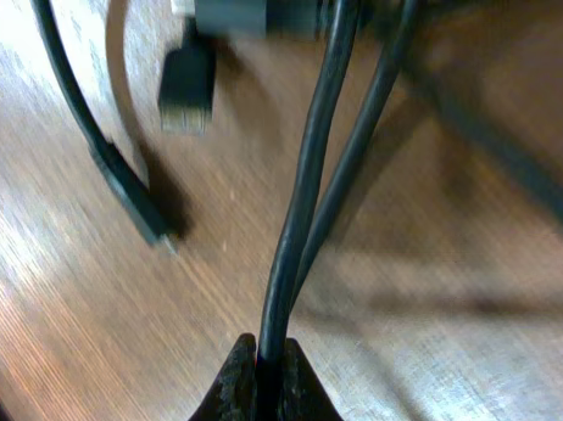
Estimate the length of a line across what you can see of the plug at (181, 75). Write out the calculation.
Physical size ≈ 1.5 cm
Endpoints: (163, 74), (214, 78)
Apparent size = sqrt((214 - 163)^2 + (78 - 74)^2) = 51 px
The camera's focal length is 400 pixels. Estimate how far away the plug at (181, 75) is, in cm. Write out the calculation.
Depth = focal length * physical size / apparent size = 400 * 1.5 / 51 = 11.8 cm
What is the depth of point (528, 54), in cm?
9.4
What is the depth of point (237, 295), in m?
0.14
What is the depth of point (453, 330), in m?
0.11
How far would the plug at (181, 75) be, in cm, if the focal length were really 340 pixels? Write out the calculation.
Depth = focal length * physical size / apparent size = 340 * 1.5 / 51 = 10.0 cm
